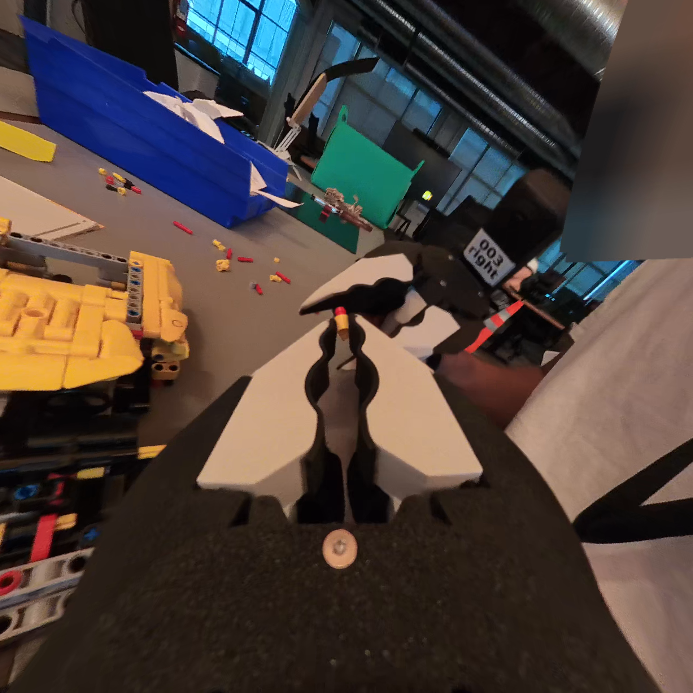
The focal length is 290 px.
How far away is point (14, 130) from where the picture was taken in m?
0.332

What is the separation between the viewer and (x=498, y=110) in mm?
4574

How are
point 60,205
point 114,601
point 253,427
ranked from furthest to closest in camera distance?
point 60,205
point 253,427
point 114,601

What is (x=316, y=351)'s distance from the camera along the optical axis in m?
0.107

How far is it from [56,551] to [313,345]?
116mm

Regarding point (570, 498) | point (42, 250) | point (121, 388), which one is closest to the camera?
point (121, 388)

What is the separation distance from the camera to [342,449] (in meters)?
0.231

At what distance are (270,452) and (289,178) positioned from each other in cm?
124.0

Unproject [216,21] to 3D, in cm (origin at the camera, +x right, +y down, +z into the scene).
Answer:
(-217.0, -543.6, 486.3)

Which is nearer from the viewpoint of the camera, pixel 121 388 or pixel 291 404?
pixel 291 404

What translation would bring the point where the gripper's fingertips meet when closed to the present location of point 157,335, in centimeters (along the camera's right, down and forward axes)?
(-10.6, 0.8, 1.0)

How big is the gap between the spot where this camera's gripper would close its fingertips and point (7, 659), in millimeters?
164

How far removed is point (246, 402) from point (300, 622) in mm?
53

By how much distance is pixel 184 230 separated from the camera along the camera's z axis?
36.4cm

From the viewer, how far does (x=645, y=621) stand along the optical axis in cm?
16.7

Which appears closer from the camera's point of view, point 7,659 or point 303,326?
point 7,659

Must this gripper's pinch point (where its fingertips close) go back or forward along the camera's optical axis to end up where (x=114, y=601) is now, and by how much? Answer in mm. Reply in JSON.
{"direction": "back", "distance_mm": 106}

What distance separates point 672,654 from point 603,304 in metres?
0.273

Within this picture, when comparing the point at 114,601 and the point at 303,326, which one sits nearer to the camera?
the point at 114,601

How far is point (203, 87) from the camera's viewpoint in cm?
414.6

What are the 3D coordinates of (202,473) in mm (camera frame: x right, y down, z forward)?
(-32, 29, 66)

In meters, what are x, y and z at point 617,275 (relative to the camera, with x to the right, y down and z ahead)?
(4.405, -1.146, 4.722)

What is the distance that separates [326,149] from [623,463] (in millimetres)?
1409

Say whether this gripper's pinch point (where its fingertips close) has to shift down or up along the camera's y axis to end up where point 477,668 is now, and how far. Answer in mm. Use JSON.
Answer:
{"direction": "down", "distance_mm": 57}

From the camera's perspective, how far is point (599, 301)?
4.512 metres

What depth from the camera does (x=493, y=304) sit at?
343.6cm

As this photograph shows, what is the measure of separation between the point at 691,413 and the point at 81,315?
1.147 ft
